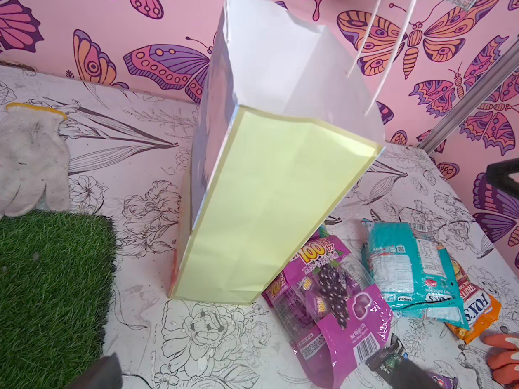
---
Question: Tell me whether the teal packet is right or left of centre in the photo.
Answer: right

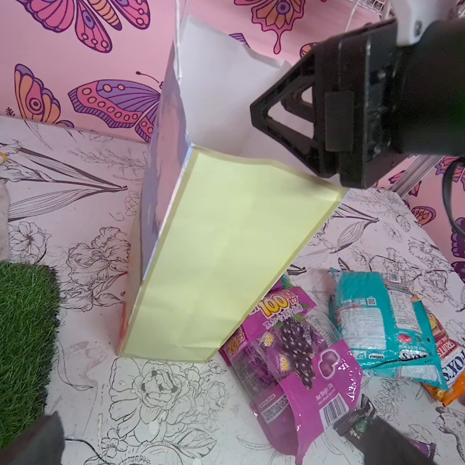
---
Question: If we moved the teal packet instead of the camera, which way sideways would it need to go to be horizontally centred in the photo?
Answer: left

